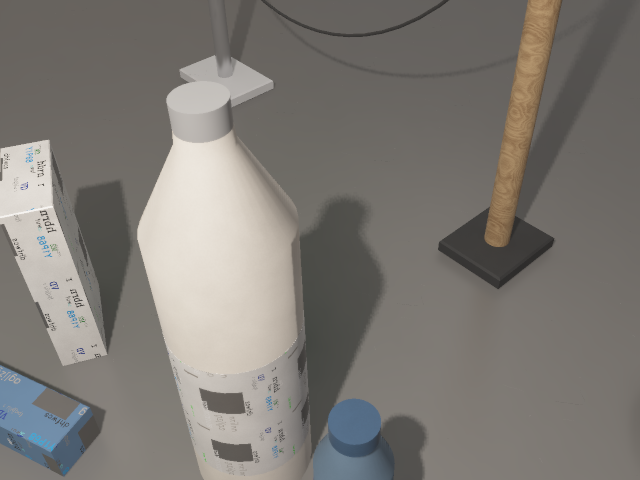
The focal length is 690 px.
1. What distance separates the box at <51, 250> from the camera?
51.7 centimeters
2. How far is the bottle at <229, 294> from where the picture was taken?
35.5 centimeters
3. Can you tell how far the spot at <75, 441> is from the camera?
52.2 centimeters
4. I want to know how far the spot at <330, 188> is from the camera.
77.6 centimeters
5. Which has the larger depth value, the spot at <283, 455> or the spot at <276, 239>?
the spot at <283, 455>
